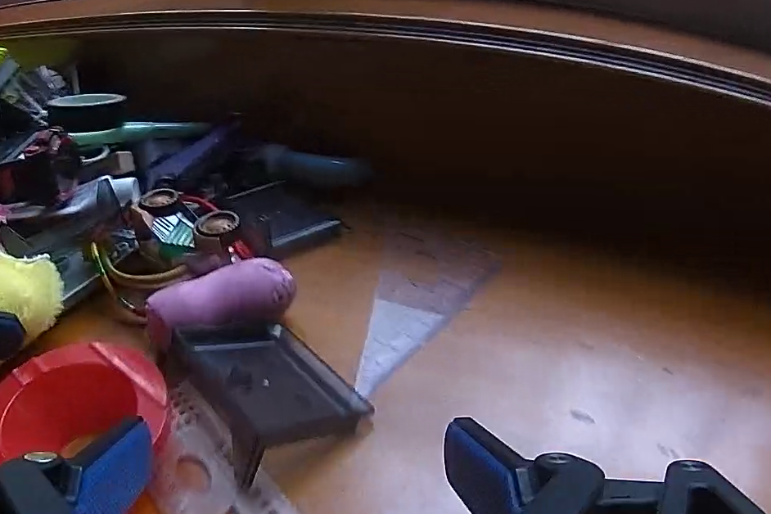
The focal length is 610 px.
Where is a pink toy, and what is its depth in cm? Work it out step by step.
Location: (254, 289)
Opposite edges: (147, 318), (294, 282)
Span in the image = √((294 - 147)² + (318 - 282)²) = 151 px
Actual span ≈ 5.9 cm
Distance = focal length · actual span / span in the image = 610 · 5.9 / 151 = 23.8 cm
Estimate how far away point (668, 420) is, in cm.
19.1
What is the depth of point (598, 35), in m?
0.263
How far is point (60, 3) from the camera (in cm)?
47.7
